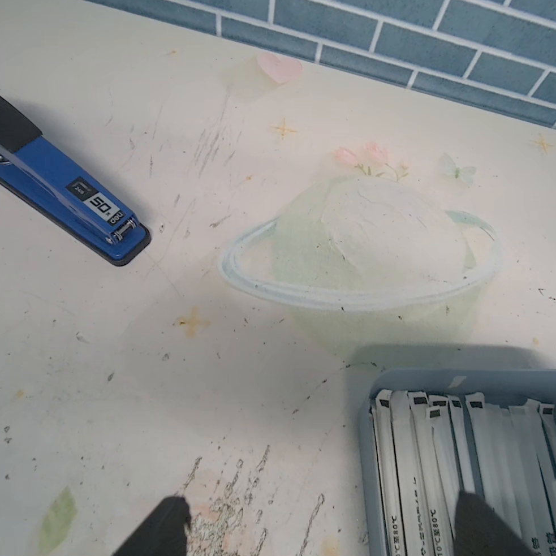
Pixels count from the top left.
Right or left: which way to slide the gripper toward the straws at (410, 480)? Right.
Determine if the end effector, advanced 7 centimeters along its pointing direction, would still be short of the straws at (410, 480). Yes.
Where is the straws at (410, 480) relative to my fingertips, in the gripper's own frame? 6.2 centimeters to the right, 13.6 centimeters down, 10.9 centimeters forward.
